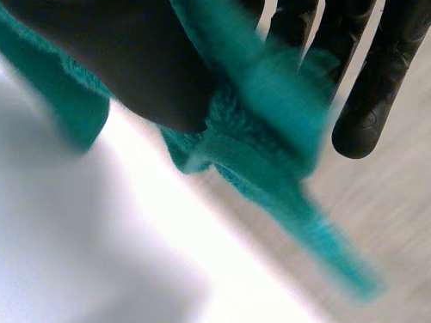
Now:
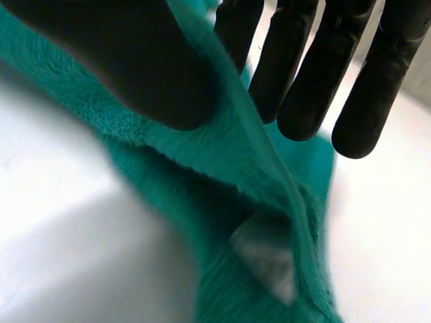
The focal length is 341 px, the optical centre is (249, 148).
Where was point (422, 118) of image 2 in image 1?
[247, 272]
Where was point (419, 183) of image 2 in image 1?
out of view
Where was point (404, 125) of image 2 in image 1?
[217, 287]
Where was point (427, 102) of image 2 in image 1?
[260, 250]
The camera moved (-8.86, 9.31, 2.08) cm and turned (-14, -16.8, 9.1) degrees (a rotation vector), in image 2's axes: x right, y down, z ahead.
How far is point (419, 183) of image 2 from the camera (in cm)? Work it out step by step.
Match in image 1: out of view, so can't triangulate
Estimated depth ≈ 30.9 cm
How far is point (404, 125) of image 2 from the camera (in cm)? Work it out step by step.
Match in image 1: (217, 287)
Lens distortion: small
Corrected for the turn = (217, 287) rotated by (14, 16.8, -9.1) degrees = (332, 194)
Parallax in x = 332 − 404 = -72 px
Pixels from centre = 332 − 249 = 83 px
Depth = (focal length × move right − pixels from centre × move ahead) / parallax = (341 × (-8.86) − 83 × 2.08) / (-72) = (-3021.26 − 172.64) / (-72) = -3193.9 / (-72) = 44.4 cm
